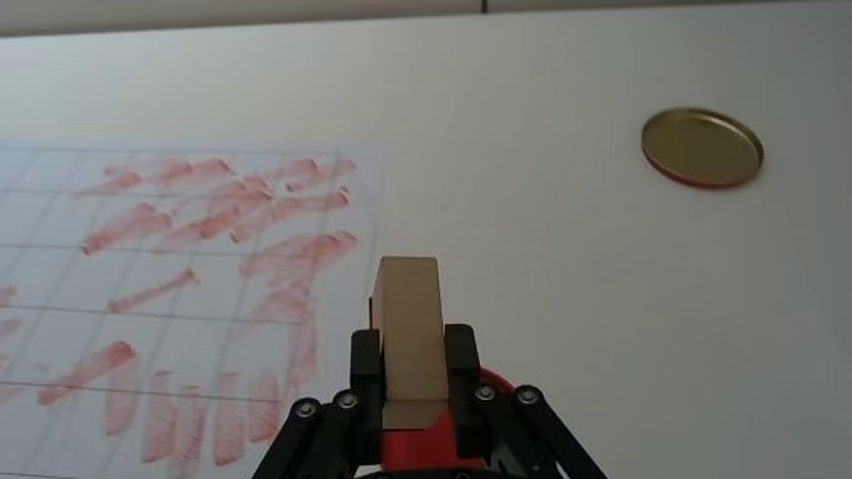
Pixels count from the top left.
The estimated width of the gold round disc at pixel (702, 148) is 7.0 cm.
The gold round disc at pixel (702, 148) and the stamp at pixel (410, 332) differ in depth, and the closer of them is the stamp.
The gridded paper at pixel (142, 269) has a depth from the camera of 32.0 cm.
